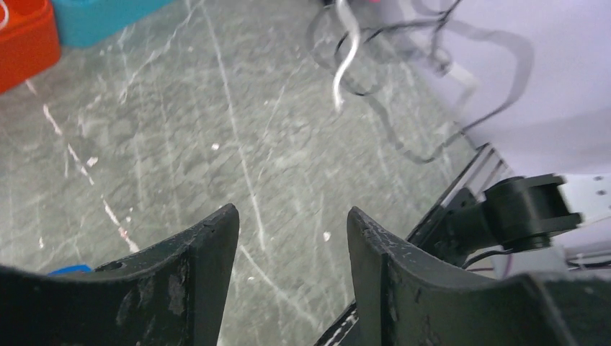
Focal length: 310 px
what's the real distance the spot at (490,269) to the spot at (523,125)
[millimeters] No need to be exact.
Answer:
306 millimeters.
How far does the spot at (328,324) lie from the point of view of this shot? [millimeters] No need to be exact.
Answer:
317 millimeters.
Please give distance of the spot at (228,188) from the spot at (156,233). [millimeters] No need to be exact.
Answer:
81 millimeters.
